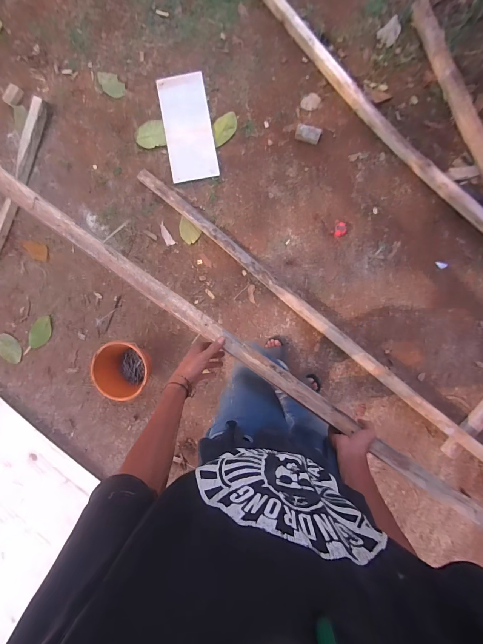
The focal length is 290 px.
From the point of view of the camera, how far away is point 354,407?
1331 mm

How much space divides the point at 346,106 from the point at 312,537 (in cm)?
165.3

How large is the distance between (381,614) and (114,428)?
4.776 feet

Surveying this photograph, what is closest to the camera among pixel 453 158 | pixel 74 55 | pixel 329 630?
pixel 329 630

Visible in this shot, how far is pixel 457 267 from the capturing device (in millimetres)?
1312

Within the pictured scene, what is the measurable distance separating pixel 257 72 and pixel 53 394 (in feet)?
6.006

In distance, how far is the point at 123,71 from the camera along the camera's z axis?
140.4 centimetres

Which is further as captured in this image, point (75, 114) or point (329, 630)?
point (75, 114)

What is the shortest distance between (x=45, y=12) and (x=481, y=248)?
7.557 feet

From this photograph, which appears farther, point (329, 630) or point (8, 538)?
point (8, 538)

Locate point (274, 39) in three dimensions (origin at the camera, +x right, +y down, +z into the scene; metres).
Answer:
(0.154, -1.303, 1.363)

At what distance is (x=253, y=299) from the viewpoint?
138.5cm

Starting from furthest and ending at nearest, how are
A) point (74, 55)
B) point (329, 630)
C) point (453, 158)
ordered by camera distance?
point (74, 55) > point (453, 158) > point (329, 630)

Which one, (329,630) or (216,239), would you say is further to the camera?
(216,239)

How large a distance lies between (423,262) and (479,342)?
42.1 cm

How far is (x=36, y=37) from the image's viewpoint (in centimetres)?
141.6

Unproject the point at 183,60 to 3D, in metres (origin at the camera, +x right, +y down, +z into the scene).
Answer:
(-0.277, -1.244, 1.402)

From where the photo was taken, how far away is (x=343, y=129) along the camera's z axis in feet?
4.433

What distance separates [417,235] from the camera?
1.320 m

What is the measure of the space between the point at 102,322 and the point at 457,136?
180.0 cm

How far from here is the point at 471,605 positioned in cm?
23.3

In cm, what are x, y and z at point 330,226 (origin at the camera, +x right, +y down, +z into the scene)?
(40.4, -43.5, 134.2)

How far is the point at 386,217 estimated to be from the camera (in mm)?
1328
